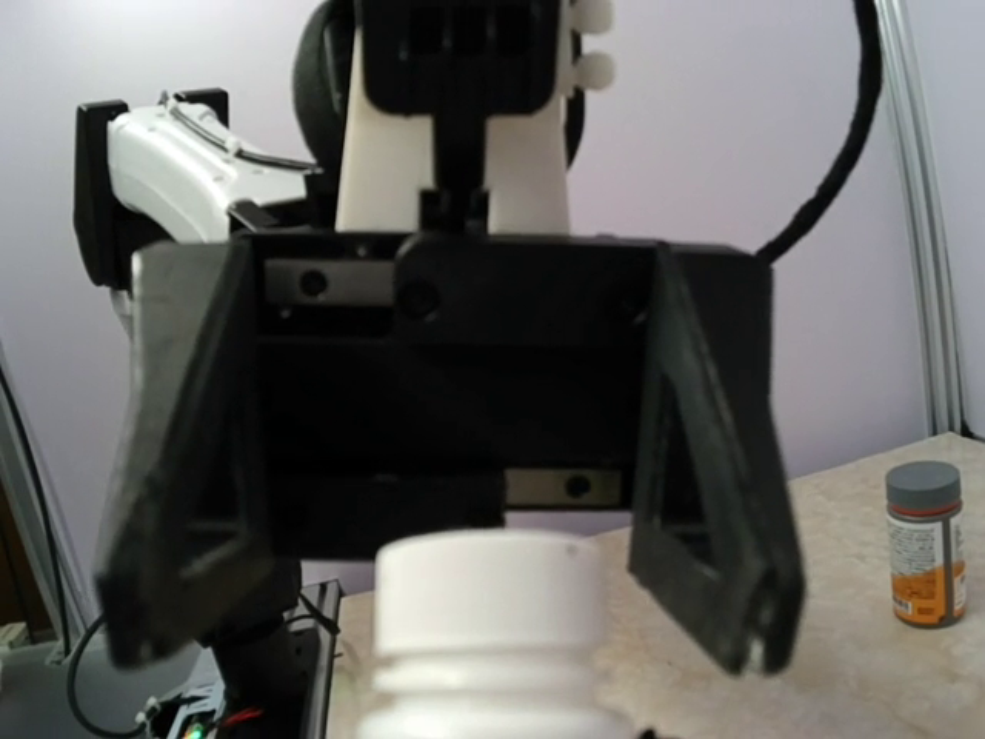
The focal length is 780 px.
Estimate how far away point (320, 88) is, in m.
0.237
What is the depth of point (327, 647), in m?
0.664
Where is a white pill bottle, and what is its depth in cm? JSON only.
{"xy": [488, 631], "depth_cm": 8.0}
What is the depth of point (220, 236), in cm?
30.8
